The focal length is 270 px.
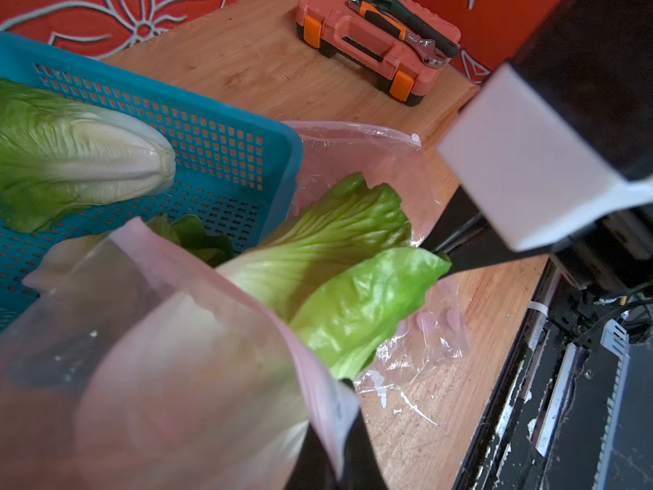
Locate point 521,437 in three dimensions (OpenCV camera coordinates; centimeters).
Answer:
(22.8, 21.0, 31.7)

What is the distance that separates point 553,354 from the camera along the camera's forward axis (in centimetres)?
36.3

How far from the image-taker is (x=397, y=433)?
0.30m

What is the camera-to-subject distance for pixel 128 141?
0.947 feet

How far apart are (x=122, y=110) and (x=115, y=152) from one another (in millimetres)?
61

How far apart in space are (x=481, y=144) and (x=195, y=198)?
356mm

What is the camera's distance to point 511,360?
35.1cm

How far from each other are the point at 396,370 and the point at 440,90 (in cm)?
48.7

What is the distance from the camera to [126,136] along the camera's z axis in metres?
0.29

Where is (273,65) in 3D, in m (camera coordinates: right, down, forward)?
(-0.093, -0.295, 0.477)

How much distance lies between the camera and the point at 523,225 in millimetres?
68

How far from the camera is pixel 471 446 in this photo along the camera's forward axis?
307 mm

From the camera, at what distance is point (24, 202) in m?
0.28

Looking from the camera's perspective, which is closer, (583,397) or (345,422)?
(345,422)

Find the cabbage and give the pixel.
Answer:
(335, 263)

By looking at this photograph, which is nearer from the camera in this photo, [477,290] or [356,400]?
[356,400]

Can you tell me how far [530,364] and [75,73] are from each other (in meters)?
0.62

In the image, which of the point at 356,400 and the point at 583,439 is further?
the point at 583,439
